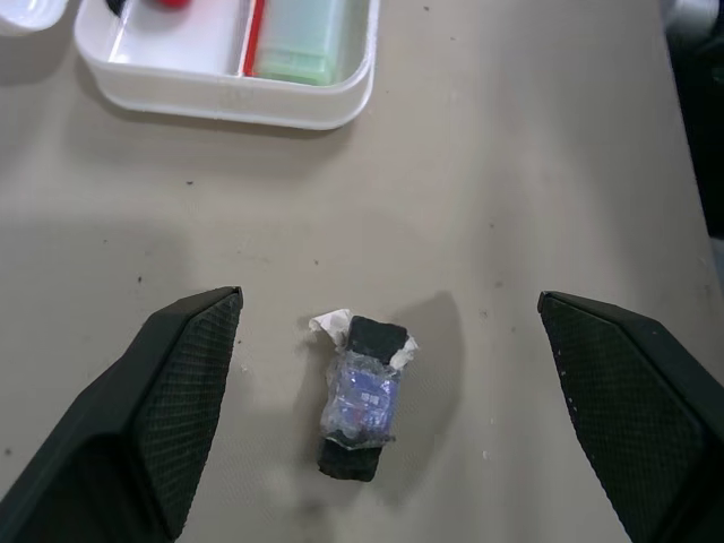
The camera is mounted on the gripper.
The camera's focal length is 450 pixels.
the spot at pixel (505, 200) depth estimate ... 141 mm
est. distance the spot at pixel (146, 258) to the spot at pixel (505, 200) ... 108 mm
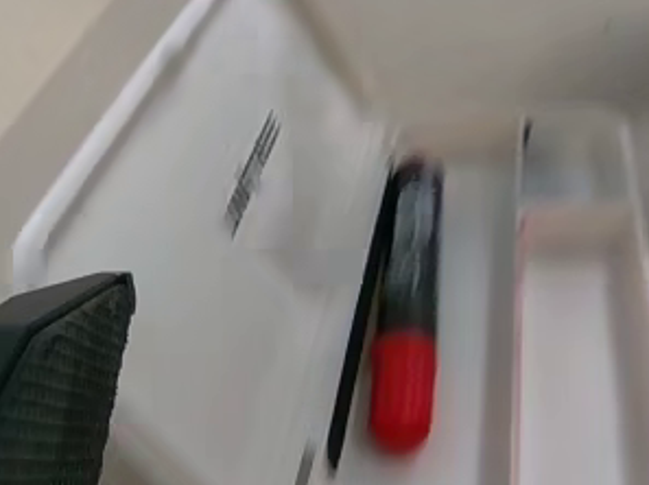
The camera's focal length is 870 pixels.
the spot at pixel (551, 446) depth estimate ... 206 mm
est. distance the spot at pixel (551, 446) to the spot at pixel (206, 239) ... 99 mm
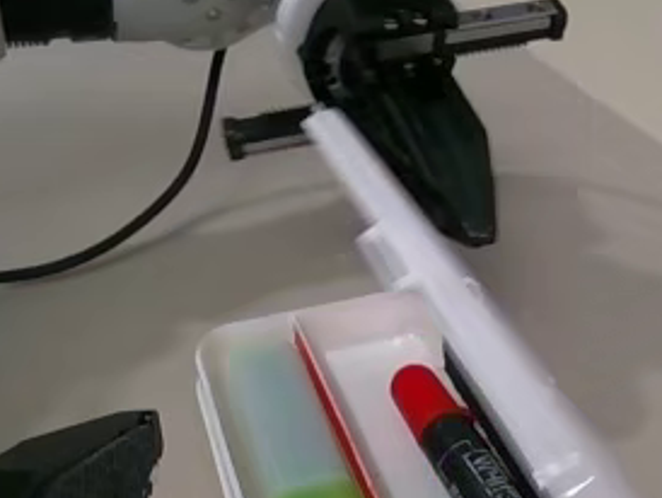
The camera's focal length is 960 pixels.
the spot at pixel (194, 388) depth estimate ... 340 mm
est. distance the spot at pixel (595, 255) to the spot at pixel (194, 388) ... 175 mm
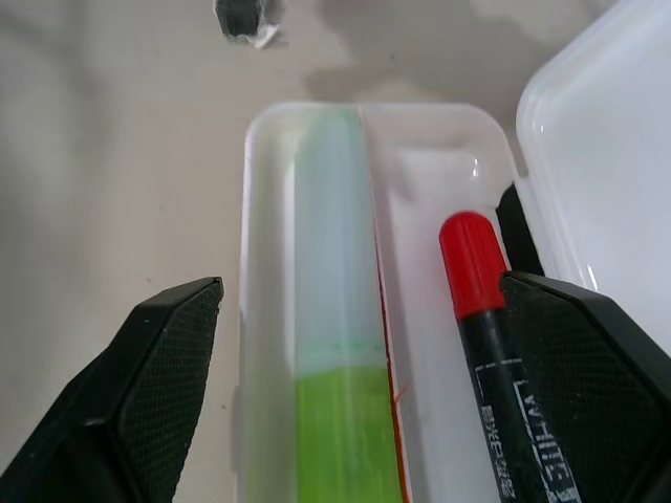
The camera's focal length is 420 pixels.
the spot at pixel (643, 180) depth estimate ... 105 mm
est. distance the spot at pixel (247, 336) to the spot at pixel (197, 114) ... 90 mm
